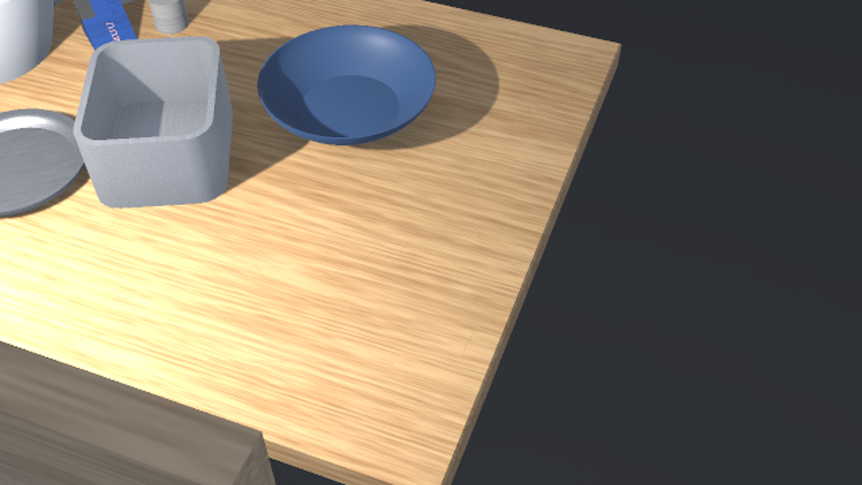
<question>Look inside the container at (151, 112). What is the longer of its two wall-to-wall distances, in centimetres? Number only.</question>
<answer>13</answer>
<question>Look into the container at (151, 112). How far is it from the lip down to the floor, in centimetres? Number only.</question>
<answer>7</answer>
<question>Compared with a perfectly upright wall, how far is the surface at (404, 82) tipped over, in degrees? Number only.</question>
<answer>54</answer>
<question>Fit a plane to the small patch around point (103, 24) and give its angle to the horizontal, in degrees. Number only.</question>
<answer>39</answer>
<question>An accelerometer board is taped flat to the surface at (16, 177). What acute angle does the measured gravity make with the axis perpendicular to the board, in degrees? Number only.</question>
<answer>0</answer>
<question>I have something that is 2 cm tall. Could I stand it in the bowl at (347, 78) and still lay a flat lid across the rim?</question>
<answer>yep</answer>
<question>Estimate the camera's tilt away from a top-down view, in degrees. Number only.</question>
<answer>41</answer>
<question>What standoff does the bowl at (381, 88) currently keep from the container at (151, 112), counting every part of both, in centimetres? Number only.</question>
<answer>3</answer>
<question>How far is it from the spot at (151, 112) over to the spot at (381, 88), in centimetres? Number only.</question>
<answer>22</answer>
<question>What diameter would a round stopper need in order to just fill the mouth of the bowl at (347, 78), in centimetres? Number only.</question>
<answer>16</answer>
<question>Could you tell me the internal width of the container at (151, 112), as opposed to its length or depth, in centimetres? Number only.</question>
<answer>10</answer>
